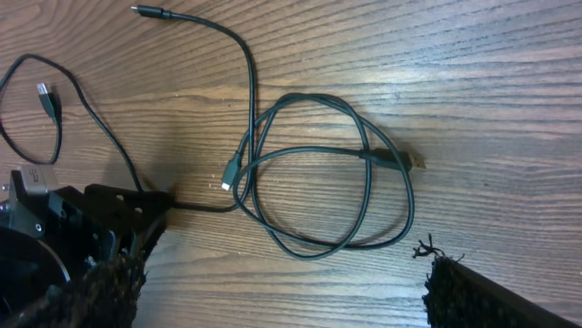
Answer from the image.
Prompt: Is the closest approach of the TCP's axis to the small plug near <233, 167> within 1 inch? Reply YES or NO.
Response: NO

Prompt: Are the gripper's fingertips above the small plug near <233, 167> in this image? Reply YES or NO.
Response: NO

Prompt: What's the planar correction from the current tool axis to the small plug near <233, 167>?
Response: 5.2 centimeters left, 4.6 centimeters down

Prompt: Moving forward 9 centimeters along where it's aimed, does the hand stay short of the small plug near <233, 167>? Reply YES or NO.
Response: YES

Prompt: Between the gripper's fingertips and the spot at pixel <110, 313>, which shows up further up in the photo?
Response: the gripper's fingertips

